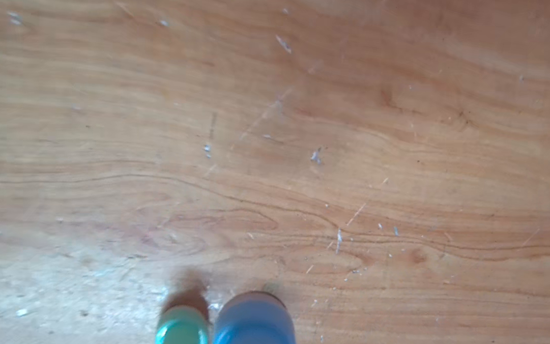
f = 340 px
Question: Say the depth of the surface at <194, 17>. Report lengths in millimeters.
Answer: It's 145 millimeters away.

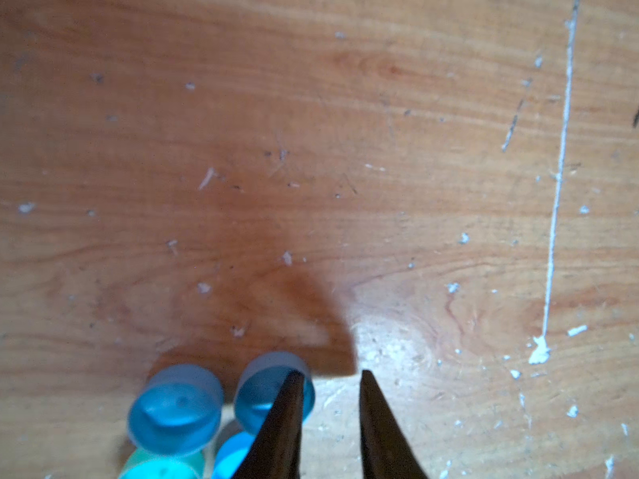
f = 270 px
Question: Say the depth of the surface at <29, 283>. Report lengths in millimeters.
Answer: It's 76 millimeters away.

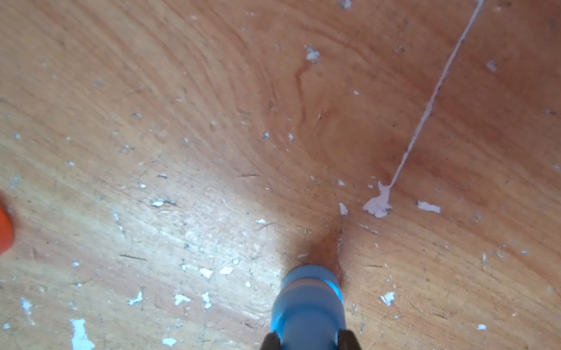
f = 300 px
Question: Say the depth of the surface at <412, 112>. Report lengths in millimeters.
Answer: It's 105 millimeters away.

